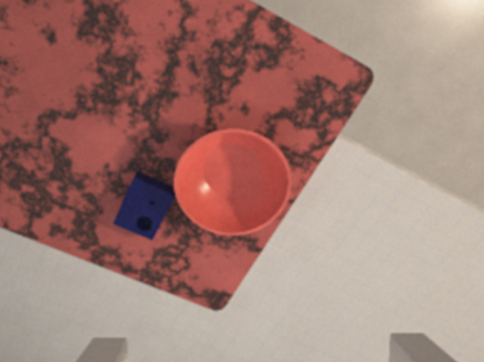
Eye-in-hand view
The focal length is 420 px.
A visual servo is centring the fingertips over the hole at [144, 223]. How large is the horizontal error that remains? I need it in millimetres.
Roughly 177 mm.
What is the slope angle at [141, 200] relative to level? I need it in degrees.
Roughly 0 degrees.
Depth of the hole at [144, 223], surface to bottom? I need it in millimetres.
Roughly 13 mm.
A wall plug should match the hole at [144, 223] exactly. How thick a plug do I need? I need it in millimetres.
Roughly 19 mm.
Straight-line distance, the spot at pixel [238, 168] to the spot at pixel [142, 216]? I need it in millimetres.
Roughly 116 mm.
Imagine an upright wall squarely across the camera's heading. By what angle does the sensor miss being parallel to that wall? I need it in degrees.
Roughly 65 degrees.
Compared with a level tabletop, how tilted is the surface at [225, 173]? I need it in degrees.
Roughly 0 degrees.
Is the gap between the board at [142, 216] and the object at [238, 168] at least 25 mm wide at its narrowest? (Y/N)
N.
